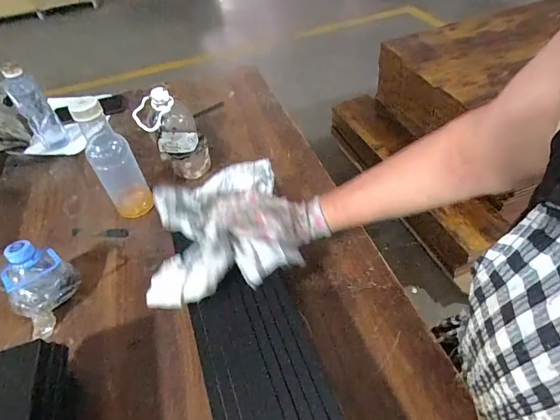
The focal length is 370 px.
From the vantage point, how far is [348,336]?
0.472m

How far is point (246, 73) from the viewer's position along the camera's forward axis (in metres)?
0.934

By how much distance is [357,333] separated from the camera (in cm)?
47.4

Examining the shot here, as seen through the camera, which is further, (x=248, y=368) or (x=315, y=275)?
(x=315, y=275)

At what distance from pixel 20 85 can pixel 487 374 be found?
0.847 m

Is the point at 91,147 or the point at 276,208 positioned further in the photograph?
the point at 91,147

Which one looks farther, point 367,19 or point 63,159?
point 367,19

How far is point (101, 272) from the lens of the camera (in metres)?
0.570

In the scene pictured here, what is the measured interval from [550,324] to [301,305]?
1.082 ft

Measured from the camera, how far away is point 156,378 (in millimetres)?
461

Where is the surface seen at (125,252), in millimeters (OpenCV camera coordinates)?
(-243, 68, 588)

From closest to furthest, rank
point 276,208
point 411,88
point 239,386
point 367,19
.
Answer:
1. point 239,386
2. point 276,208
3. point 411,88
4. point 367,19

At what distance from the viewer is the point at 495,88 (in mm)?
1171

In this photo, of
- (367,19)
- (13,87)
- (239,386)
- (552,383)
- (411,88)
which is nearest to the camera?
(552,383)

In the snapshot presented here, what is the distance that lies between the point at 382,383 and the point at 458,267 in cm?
98.8

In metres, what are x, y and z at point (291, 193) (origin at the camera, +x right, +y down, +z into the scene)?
(0.021, -0.030, 0.680)

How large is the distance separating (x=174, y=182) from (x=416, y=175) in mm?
455

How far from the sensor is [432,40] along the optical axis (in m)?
1.346

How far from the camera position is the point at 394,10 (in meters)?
2.488

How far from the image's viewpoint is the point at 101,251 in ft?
1.922

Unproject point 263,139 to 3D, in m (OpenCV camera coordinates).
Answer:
(-0.033, -0.144, 0.751)

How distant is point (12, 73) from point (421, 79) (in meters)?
1.188

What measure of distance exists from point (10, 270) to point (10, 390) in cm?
18.8
